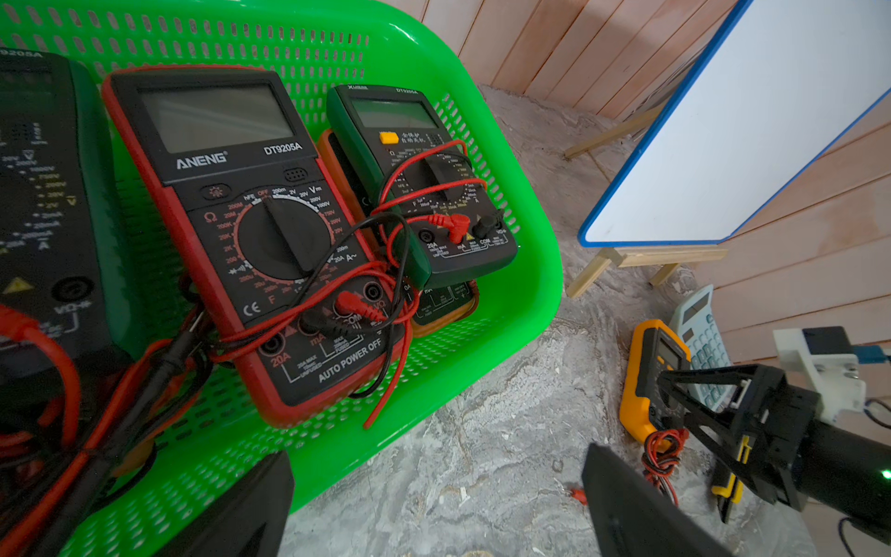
If the orange-cased black-faced multimeter located at (x=660, y=352) shifted slightly left in the frame, would the horizontal distance between the orange-cased black-faced multimeter located at (x=660, y=352) and the red multimeter located at (x=255, y=213) shrink?
Yes
If the camera pans right, does the orange-cased black-faced multimeter located at (x=660, y=352) leave the frame earlier or later than whatever is at the centre right now?
Later
Suppose the left side of the image were blacked out. Would the red multimeter located at (x=255, y=213) be hidden?
Yes
Suppose you tipped the photo onto its side so its top edge faced right. Which of the orange-cased black-faced multimeter located at (x=660, y=352) or the red multimeter located at (x=255, y=213) would sit nearer the left edge?
The orange-cased black-faced multimeter
